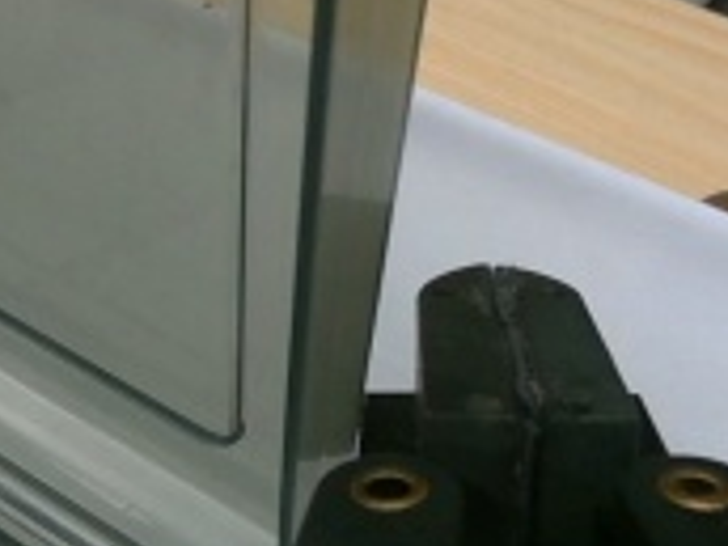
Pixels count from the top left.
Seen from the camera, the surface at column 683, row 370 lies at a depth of 16cm.
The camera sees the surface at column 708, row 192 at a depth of 22cm.
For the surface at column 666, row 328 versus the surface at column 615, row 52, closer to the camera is the surface at column 666, row 328.
